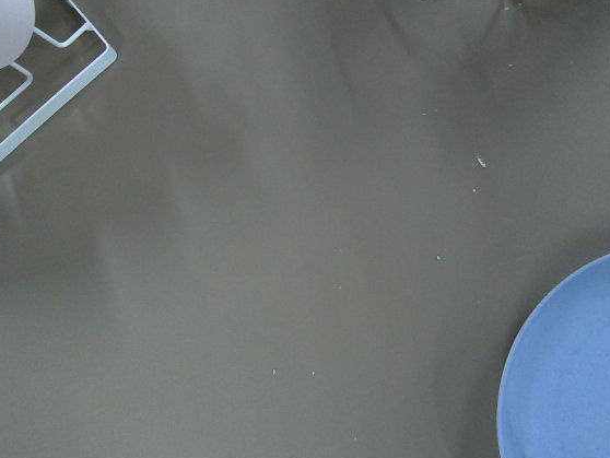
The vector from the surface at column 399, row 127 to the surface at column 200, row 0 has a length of 17.5 cm.
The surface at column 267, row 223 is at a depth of 35.7 cm.
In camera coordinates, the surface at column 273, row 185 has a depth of 36.0 cm.
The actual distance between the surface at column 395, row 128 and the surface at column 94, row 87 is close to 22.2 cm.
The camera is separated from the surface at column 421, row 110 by 35.9 cm.
